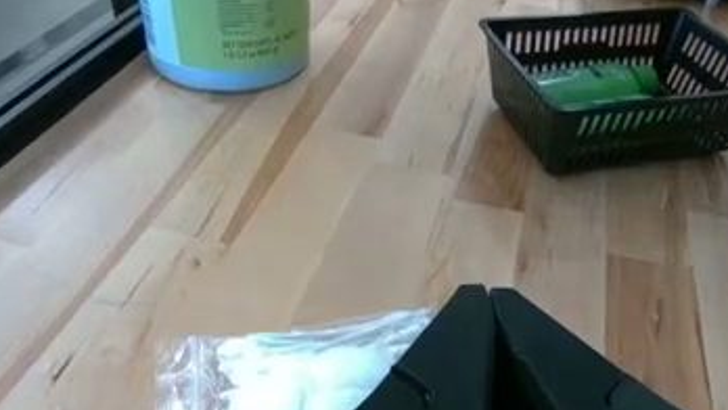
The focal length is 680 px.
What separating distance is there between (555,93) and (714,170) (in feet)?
0.351

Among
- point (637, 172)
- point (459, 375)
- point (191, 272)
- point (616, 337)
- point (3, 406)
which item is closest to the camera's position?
point (459, 375)

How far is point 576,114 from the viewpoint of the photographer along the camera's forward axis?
0.346 meters

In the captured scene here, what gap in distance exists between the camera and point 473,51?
0.508 metres

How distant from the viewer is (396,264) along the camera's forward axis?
32.6 cm

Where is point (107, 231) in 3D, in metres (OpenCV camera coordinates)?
(-0.123, 0.013, 0.341)

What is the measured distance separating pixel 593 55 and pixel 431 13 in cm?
16.1

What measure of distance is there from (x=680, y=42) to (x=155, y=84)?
35.3 cm

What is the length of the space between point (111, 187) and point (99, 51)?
129 mm

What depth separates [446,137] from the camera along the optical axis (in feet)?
1.360

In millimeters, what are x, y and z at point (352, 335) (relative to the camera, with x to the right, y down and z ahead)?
(-4, 53, 274)

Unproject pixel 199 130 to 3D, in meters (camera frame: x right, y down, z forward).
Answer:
(-0.096, -0.044, 0.412)

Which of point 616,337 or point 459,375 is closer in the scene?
point 459,375

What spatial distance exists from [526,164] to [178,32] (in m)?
0.225

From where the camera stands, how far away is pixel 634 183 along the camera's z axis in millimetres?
380

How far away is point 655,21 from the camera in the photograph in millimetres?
447

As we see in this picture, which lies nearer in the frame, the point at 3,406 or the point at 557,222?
the point at 3,406

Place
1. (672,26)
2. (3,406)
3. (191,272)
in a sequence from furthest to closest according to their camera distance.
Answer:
1. (672,26)
2. (191,272)
3. (3,406)

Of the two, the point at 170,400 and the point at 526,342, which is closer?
the point at 526,342

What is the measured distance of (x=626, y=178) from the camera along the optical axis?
0.384 meters

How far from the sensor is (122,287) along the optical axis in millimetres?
312

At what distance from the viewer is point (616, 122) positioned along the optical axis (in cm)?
35.8

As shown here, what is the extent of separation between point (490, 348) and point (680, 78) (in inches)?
16.98
